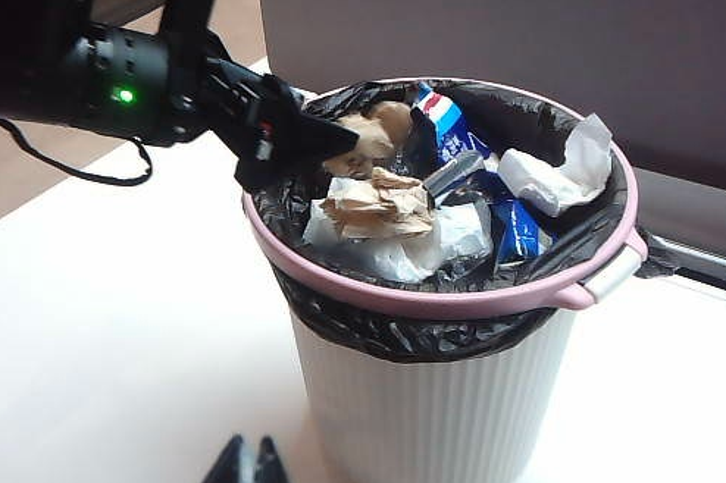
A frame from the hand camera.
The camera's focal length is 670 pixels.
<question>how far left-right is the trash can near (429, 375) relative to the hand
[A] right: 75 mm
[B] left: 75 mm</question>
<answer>A</answer>
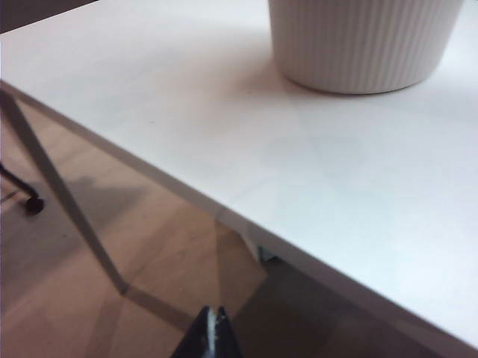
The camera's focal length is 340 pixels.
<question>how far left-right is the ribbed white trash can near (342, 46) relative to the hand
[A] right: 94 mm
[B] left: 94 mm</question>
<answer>A</answer>
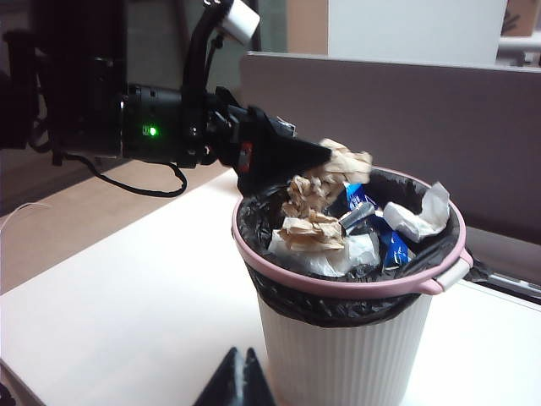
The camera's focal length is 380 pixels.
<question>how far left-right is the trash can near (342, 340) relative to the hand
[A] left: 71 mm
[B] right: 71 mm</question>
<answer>B</answer>
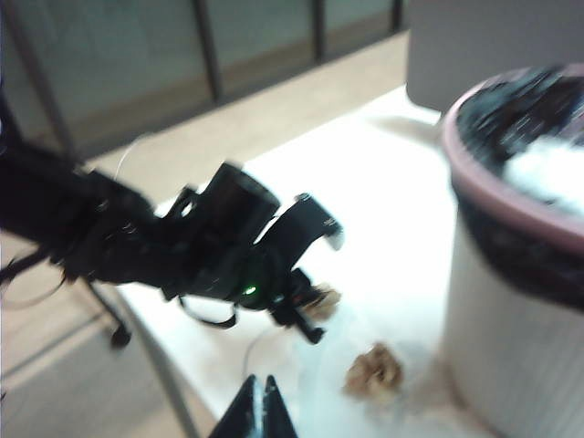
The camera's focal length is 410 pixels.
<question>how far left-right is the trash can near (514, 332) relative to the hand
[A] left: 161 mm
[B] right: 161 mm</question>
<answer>B</answer>
